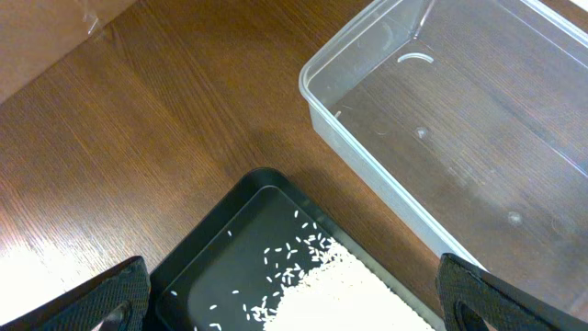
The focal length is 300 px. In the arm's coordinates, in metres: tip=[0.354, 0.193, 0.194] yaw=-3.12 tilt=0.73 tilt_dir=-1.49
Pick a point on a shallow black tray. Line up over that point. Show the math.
Shallow black tray: pixel (213, 266)
Where the gripper would land: (305, 255)
Error right in the picture ≈ -0.089 m
Error up in the picture ≈ -0.010 m
Picture right, in the arm's axes = (cos(yaw), sin(yaw)) = (cos(-3.12), sin(-3.12)) = (-1.000, -0.022)
Picture up, in the arm's axes = (-sin(yaw), cos(yaw)) = (0.022, -1.000)
Move = error right × picture right + error up × picture up = -0.089 × (-1.000, -0.022) + (-0.010) × (0.022, -1.000) = (0.089, 0.012) m
Target = tip + move = (0.354, 0.193) + (0.089, 0.012) = (0.443, 0.205) m
Length of the move = √(0.089² + 0.012²) = 0.090 m
Lined up before the move (within 0.02 m)? 0.090 ≥ 0.02, so no
